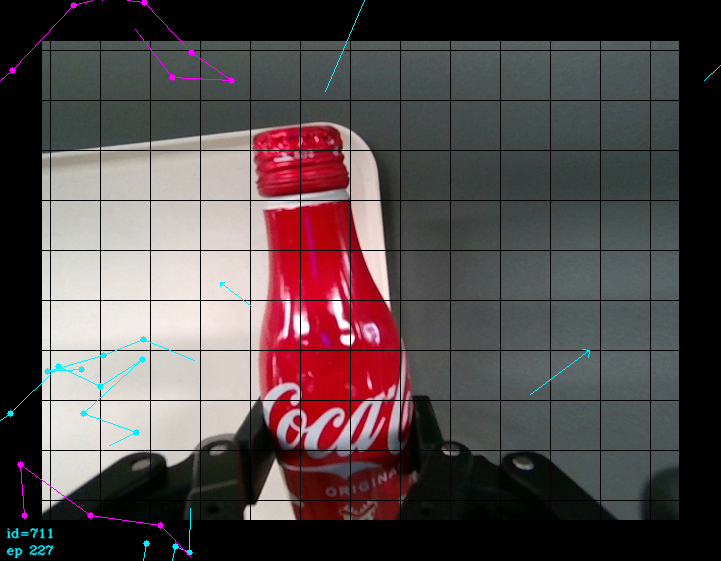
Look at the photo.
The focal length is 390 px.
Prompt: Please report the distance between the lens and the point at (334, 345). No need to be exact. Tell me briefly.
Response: 11 cm, roughly.

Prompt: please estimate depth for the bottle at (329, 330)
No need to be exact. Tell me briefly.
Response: Roughly 11 cm from the viewpoint.

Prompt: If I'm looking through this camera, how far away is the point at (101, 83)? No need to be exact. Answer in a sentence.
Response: The depth is 26 cm.

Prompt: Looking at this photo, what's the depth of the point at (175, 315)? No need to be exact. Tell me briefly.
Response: Somewhere near 25 cm.

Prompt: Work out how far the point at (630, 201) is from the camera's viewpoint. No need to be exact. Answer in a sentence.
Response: I'd say 24 cm.

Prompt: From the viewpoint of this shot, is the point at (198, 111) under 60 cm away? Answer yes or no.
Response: Yes

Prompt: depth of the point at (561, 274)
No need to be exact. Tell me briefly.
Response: Looks like 24 cm.

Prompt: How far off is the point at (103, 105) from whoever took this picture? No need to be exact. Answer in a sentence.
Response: It's 26 cm away.

